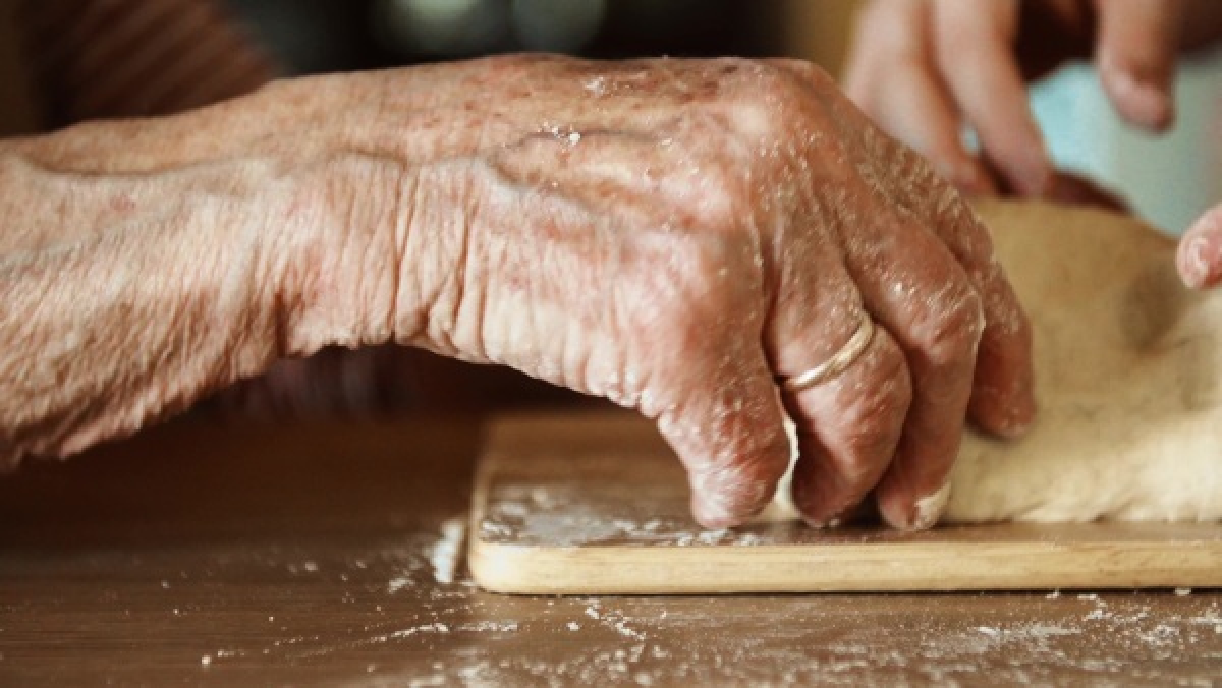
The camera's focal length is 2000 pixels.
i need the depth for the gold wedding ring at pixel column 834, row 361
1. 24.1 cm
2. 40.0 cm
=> 2
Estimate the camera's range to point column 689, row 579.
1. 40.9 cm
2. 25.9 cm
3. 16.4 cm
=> 1
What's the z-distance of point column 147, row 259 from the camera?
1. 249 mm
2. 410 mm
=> 2
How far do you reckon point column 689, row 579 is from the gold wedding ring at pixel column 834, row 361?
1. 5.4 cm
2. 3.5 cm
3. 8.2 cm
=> 1
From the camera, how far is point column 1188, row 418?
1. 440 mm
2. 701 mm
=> 1
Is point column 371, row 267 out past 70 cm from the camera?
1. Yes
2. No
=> 2
